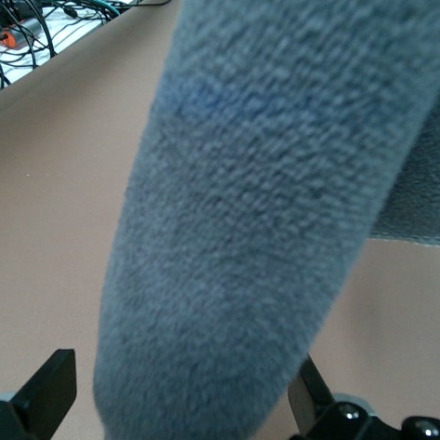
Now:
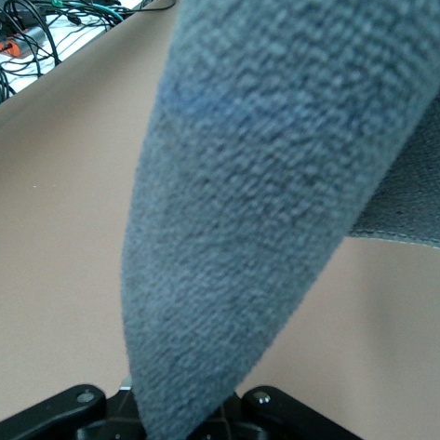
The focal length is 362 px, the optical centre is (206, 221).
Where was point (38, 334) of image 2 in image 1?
[28, 316]
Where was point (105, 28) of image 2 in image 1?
[101, 22]
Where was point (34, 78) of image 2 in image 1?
[30, 69]
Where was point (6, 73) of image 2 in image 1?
[2, 63]
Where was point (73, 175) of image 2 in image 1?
[67, 165]
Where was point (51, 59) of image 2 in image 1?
[47, 50]
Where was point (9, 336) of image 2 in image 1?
[0, 318]
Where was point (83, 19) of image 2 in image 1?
[79, 12]
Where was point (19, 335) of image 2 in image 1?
[9, 317]
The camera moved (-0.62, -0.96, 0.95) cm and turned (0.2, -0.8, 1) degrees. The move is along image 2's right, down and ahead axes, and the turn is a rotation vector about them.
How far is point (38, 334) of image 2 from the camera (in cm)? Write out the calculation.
In image 1: (28, 316)
Lens distortion: small
Without the rotation = (28, 316) rotated by (-0.2, 0.8, -1) degrees = (36, 320)
Shift in y = 320 - 334 = -14 px
Pixels from centre = 320 - 221 = 99 px
Depth = (focal length × move down - pixels from centre × move ahead) / shift = (362 × (-0.96) - 99 × 0.95) / (-14) = (-347.52 - 94.05) / (-14) = -441.57 / (-14) = 31.5 cm
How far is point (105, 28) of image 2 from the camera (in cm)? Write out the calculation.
In image 1: (101, 22)
Lens distortion: small
Without the rotation = (101, 22) rotated by (-0.2, 0.8, -1) degrees = (103, 26)
Shift in x = 103 - 105 = -2 px, too small to triangulate
Depth ≈ 84.5 cm
